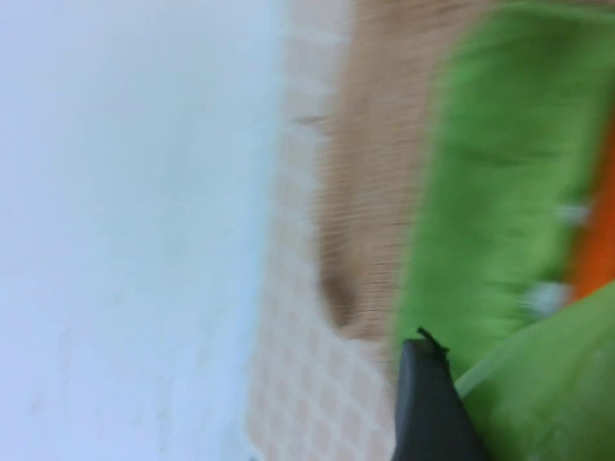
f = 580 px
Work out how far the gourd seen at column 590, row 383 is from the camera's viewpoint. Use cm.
It's 8.5 cm away.
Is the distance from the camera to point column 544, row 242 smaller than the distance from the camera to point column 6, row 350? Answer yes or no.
yes
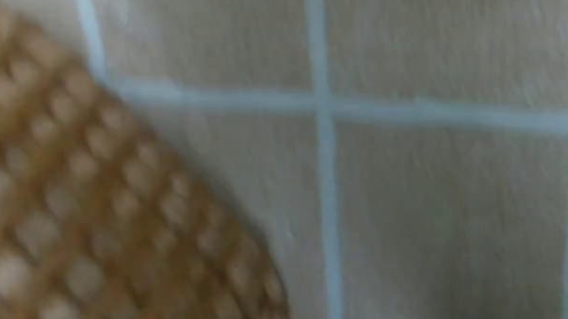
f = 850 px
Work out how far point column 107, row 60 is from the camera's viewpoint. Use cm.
It's 14.7 cm away.
